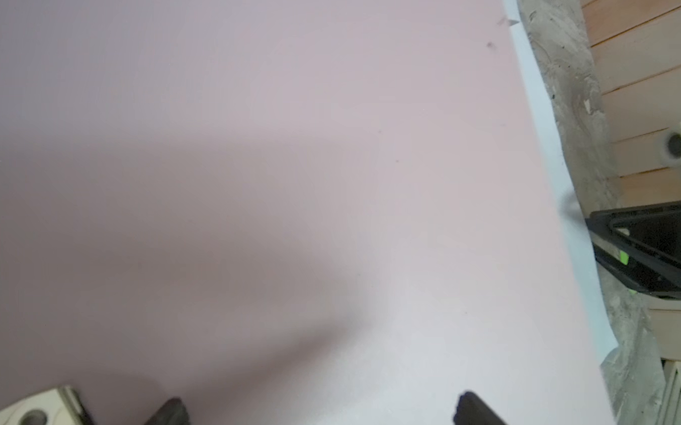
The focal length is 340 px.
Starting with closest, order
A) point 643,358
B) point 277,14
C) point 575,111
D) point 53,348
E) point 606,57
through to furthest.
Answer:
point 53,348
point 277,14
point 575,111
point 643,358
point 606,57

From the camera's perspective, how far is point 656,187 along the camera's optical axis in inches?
20.24

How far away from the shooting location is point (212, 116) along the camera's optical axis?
118mm

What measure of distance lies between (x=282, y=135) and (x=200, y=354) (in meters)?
0.079

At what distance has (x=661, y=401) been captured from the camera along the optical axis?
480 millimetres

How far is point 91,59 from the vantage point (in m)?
0.103

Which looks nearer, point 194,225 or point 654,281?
point 194,225

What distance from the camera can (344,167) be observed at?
14.3cm

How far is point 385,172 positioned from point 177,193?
86mm

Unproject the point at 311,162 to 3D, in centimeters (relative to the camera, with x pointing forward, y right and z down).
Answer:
(13.5, -1.2, -1.8)

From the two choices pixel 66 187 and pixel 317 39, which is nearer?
pixel 66 187

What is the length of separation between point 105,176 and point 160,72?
0.122 ft

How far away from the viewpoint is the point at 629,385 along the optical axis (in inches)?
16.01

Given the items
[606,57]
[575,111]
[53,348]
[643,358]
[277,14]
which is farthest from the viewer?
[606,57]

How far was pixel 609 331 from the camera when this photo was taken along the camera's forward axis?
1.253 ft

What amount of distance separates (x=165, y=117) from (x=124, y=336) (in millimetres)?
67

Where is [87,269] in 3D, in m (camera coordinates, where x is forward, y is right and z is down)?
(0.096, -0.075, 0.016)

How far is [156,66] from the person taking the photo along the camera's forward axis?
11.1 centimetres

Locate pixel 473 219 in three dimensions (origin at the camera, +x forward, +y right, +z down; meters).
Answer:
(0.183, 0.069, 0.004)

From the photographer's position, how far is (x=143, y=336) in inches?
4.05

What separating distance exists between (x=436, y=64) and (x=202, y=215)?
0.142 metres

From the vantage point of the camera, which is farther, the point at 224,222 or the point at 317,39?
the point at 317,39
